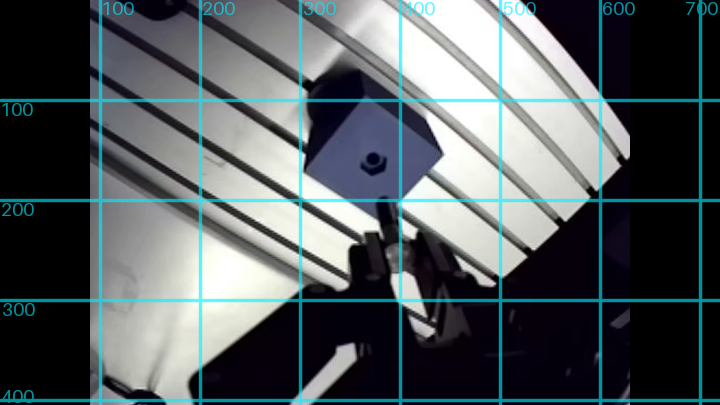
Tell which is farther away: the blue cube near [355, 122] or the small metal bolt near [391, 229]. blue cube
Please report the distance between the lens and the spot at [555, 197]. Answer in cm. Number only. 41.0
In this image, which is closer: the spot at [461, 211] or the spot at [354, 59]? spot at [354, 59]
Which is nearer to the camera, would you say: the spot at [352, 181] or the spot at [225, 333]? spot at [352, 181]
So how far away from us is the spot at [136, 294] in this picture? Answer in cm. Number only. 44.5
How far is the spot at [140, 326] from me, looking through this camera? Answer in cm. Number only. 47.7
